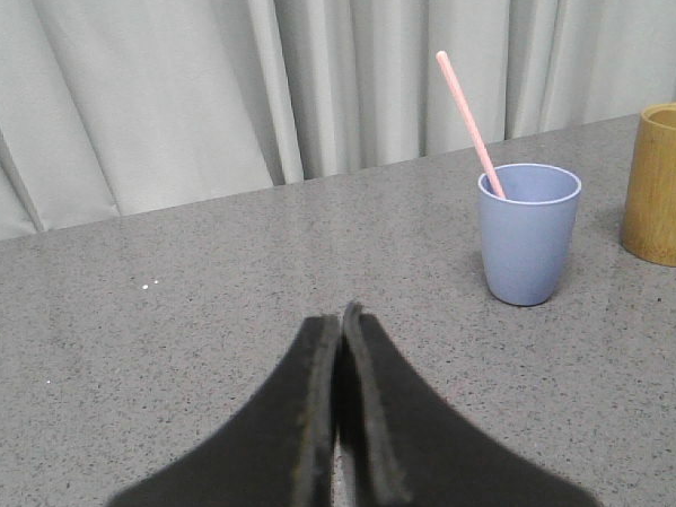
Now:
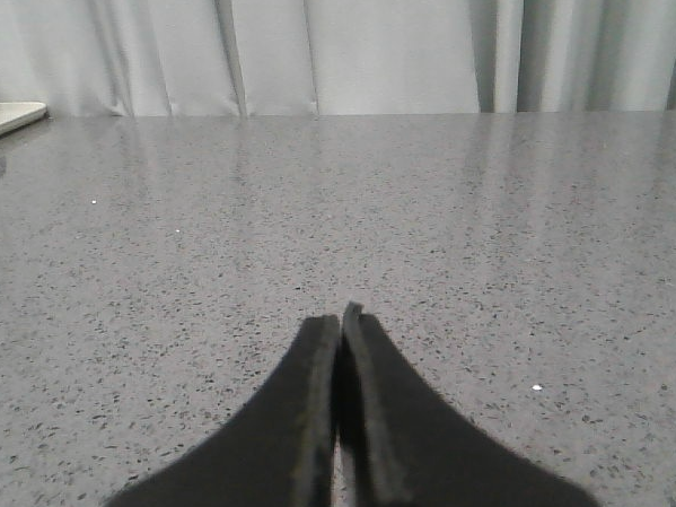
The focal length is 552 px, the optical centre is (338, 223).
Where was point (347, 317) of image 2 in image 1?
on the gripper
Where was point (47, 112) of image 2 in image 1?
out of view
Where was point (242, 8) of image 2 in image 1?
[15, 137]
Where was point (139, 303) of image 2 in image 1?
out of view
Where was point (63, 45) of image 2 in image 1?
out of view
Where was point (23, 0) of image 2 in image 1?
out of view
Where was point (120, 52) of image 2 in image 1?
out of view
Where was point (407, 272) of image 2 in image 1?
hidden
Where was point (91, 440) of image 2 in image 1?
out of view
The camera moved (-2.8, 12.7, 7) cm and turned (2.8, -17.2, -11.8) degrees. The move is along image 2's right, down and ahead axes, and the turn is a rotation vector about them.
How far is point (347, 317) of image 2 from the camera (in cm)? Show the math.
Match in image 1: it moves with the camera, so can't triangulate
Depth by eye ≈ 11.8 cm
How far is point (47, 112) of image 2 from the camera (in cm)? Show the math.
Match in image 1: out of view, so can't triangulate
Depth by eye ≈ 71.0 cm
